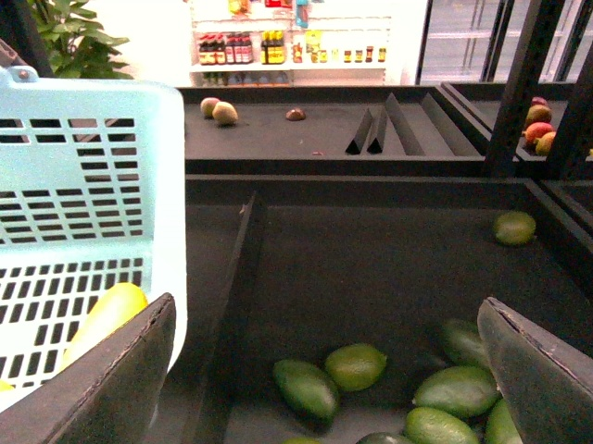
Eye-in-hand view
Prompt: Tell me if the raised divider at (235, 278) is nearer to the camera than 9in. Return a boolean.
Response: false

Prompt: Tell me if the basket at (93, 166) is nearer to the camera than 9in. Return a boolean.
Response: false

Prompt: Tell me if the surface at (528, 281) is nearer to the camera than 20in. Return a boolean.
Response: false

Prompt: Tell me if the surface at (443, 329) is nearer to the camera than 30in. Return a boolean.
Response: true

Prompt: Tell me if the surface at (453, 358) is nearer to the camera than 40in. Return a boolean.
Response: true

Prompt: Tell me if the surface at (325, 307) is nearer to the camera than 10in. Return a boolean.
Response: false

